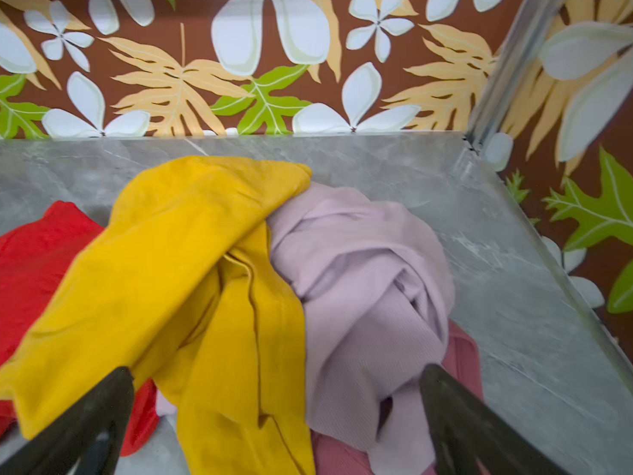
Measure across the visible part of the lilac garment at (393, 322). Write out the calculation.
Physical size ≈ 9.9 cm
Edge pixels: (306, 342), (451, 310)
Size in the image = √((451 - 306)² + (342 - 310)²) = 148 px
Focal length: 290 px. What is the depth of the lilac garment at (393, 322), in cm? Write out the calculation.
Distance = focal length · physical size / size in the image = 290 · 9.9 / 148 = 19.4 cm
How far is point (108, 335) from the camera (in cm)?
17.4
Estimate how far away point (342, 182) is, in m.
0.440
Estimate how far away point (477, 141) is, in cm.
52.4
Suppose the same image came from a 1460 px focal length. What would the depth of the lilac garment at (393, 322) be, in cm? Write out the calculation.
Distance = focal length · physical size / size in the image = 1460 · 9.9 / 148 = 97.7 cm
